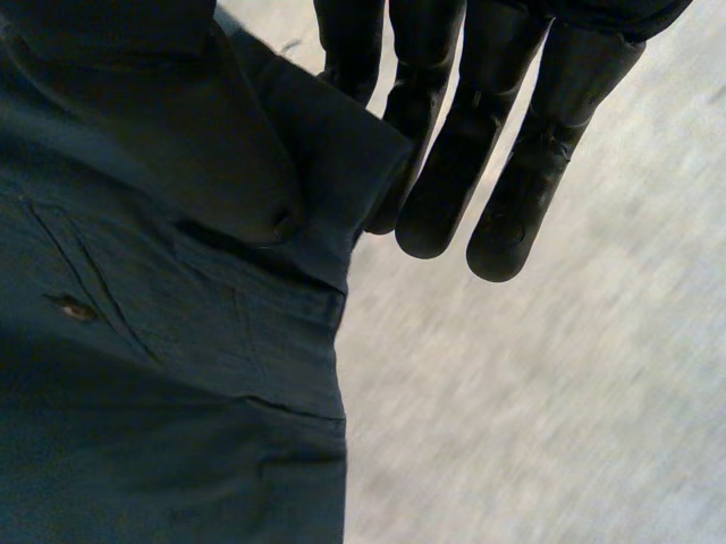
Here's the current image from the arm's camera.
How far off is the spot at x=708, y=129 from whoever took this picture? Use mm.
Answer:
582 millimetres
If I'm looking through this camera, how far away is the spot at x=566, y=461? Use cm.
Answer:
56.2 centimetres
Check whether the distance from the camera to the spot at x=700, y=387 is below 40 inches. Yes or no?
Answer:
yes
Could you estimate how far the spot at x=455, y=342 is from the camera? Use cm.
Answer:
59.9 centimetres
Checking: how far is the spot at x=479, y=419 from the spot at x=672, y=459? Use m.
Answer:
0.236 metres
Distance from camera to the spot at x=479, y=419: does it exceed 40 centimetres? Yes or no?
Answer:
yes
